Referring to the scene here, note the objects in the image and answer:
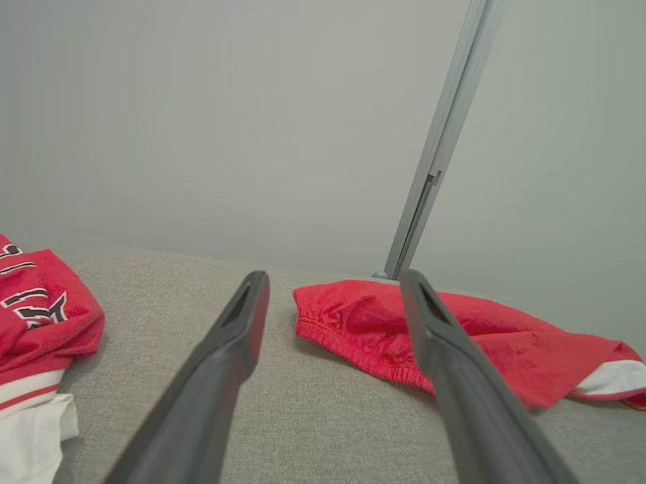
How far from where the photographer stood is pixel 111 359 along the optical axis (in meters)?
0.257

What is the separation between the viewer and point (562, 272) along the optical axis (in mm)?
840

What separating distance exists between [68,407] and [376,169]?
2.010ft

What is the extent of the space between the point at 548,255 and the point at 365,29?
694mm

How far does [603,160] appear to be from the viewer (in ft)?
2.329

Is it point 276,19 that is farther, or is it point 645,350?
point 276,19

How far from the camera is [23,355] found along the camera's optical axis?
19.8cm

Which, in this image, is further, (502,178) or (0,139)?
(502,178)

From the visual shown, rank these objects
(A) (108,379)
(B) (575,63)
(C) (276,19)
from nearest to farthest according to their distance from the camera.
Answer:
(A) (108,379), (C) (276,19), (B) (575,63)

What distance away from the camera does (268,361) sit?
283 millimetres

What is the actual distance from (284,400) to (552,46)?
2.581ft

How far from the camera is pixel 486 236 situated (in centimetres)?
78.6

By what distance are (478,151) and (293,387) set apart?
644 mm

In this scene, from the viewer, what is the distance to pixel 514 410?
5.9 cm

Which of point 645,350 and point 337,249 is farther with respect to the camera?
point 337,249

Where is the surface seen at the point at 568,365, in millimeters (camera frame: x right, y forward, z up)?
(235, 302, -119)

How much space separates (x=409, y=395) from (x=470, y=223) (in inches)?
23.29

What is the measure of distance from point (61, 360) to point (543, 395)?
375 millimetres

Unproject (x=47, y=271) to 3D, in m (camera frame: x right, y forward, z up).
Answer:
(-0.214, 0.263, -0.023)

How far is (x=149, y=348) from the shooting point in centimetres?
27.2

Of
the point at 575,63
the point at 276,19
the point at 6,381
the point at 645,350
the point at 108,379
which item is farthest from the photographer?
the point at 575,63

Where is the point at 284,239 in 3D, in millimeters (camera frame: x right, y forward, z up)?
(-82, 731, 4)

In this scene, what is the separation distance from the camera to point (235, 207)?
27.07 inches
